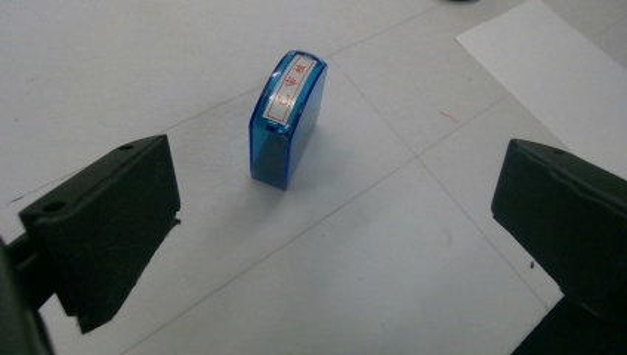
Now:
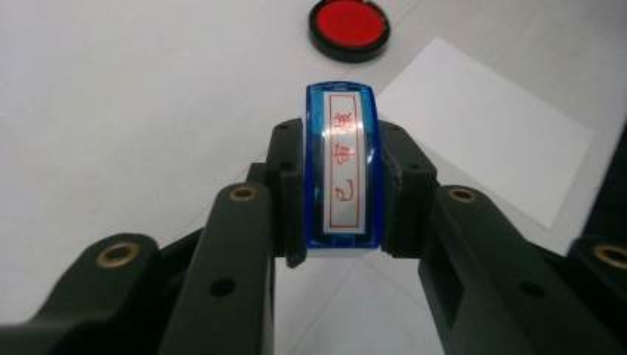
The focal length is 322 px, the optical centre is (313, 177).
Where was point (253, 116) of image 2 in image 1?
[343, 15]
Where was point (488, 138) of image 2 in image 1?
[568, 96]
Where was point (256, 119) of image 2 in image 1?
[346, 18]
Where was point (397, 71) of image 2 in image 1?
[489, 16]
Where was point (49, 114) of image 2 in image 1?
out of view
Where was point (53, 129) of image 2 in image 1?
out of view
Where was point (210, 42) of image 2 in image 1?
out of view
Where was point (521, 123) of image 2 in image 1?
[606, 93]
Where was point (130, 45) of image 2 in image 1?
out of view
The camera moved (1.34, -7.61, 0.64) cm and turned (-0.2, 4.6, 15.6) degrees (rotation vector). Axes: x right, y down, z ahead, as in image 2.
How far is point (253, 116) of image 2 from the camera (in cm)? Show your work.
In image 1: (343, 15)
Lens distortion: small
Without the rotation = (343, 15) rotated by (0.2, -4.6, -15.6) degrees = (273, 15)
Disparity in y = 15 - 116 = -101 px
Pixels from centre = 15 - 177 = -162 px
Depth = (focal length * move down - pixels from centre * move ahead) / disparity = (322 * (-7.61) - (-162) * 0.64) / (-101) = (-2450.42 - (-103.68)) / (-101) = -2346.74 / (-101) = 23.2 cm
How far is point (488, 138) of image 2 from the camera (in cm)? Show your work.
In image 1: (568, 96)
Lens distortion: small
Without the rotation = (568, 96) rotated by (0.2, -4.6, -15.6) degrees = (500, 40)
Disparity in y = 40 - 138 = -98 px
Pixels from centre = 40 - 177 = -137 px
Depth = (focal length * move down - pixels from centre * move ahead) / disparity = (322 * (-7.61) - (-137) * 0.64) / (-98) = (-2450.42 - (-87.68)) / (-98) = -2362.74 / (-98) = 24.1 cm
